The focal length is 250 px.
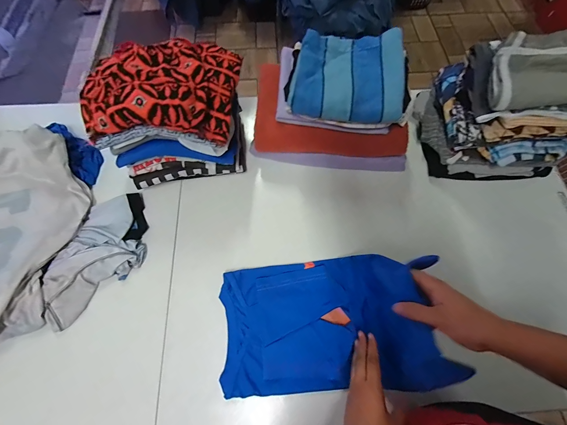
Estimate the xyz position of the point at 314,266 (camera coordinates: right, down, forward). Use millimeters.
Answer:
(63, 112, 520)

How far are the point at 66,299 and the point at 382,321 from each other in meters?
0.59

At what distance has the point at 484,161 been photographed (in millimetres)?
536

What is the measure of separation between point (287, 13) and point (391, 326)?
65.72 inches

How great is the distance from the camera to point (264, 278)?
0.51m

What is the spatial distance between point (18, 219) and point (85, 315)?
0.28 meters

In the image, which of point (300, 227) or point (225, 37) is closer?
point (300, 227)

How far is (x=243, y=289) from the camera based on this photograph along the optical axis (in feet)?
1.64

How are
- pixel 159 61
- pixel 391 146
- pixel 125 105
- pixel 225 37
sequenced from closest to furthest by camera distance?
pixel 125 105 → pixel 159 61 → pixel 391 146 → pixel 225 37

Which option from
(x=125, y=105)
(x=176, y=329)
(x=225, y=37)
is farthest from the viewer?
(x=225, y=37)

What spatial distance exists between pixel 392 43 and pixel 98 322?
78.2 cm

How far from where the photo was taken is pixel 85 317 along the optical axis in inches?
19.42

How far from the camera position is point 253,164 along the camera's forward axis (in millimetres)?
620

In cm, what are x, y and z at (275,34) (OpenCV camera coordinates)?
(-5.8, -133.8, 188.3)

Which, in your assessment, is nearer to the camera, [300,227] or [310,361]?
[310,361]

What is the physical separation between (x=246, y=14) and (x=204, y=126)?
195.9 centimetres

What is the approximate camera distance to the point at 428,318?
320 mm

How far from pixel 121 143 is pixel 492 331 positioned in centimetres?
62.0

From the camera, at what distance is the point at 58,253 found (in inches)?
20.13

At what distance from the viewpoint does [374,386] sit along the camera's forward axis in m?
0.36

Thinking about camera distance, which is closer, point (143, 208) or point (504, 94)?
point (504, 94)

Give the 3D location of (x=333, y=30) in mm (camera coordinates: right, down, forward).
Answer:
(274, -989, 1369)

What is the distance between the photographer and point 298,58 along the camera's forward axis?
481 millimetres
